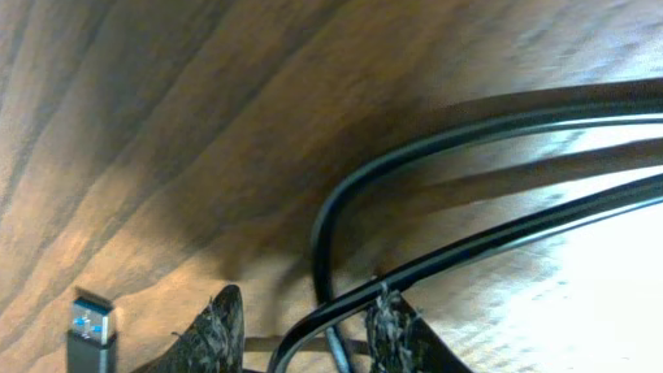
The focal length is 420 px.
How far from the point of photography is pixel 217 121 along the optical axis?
0.283 ft

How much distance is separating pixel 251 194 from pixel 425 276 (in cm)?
4.0

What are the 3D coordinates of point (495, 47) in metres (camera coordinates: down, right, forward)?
(-0.022, 0.026, 0.069)

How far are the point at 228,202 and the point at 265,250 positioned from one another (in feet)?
0.048

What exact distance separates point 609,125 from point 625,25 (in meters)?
0.015

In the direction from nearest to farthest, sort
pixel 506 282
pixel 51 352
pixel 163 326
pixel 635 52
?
pixel 635 52, pixel 506 282, pixel 163 326, pixel 51 352

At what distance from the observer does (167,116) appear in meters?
0.089

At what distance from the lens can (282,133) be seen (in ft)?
0.276

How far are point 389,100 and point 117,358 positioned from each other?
125mm

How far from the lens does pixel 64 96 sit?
93 millimetres

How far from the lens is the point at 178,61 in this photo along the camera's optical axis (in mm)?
82

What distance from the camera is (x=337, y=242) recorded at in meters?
0.093

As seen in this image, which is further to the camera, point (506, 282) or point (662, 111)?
point (506, 282)

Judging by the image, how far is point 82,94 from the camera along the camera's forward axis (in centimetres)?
9.1

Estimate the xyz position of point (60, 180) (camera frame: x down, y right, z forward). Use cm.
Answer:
(-0.2, -7.1, 10.5)

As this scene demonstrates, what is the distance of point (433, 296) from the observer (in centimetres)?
9.4

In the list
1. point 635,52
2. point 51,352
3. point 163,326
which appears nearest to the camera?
point 635,52

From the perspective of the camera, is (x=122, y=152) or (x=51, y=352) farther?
(x=51, y=352)

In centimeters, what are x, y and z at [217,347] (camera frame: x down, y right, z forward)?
(2.8, -2.0, 7.3)

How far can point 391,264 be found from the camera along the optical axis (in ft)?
0.304

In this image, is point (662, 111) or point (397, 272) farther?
point (397, 272)

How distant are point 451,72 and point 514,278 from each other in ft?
0.144

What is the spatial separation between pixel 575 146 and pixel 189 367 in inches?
2.83
